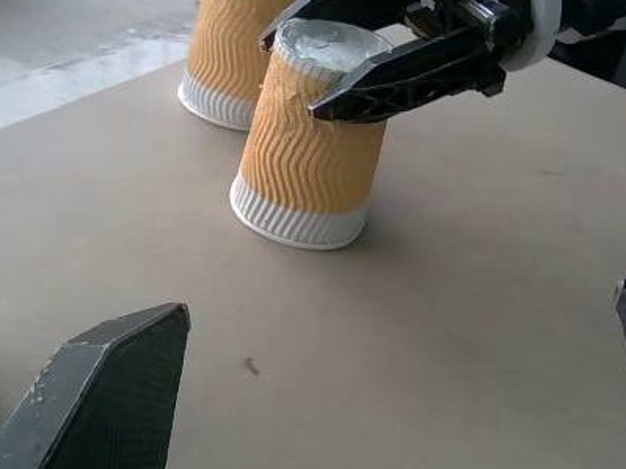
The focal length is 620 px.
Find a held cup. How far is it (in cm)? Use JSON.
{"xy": [309, 135], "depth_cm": 26.2}
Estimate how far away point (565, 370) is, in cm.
27.5
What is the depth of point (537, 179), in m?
0.423
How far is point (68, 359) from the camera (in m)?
0.073
